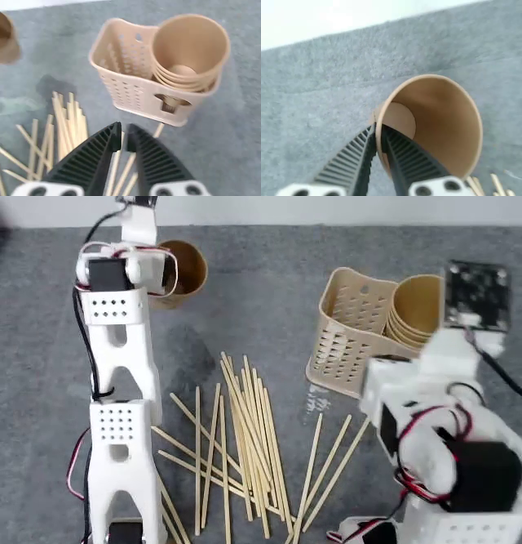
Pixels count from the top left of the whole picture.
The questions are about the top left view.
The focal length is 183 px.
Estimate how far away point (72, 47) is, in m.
0.42
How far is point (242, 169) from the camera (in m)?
0.30
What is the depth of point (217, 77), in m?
0.18
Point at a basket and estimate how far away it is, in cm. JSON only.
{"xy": [126, 77], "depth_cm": 20.5}
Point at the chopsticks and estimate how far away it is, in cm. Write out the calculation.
Location: (65, 122)
Endpoints: (58, 125), (86, 122)
Span in pixels = √((86 - 58)² + (125 - 122)²) = 28 px
Actual span ≈ 5.3 cm
Depth = focal length · actual span / span in pixels = 183 · 5.3 / 28 = 34.6 cm
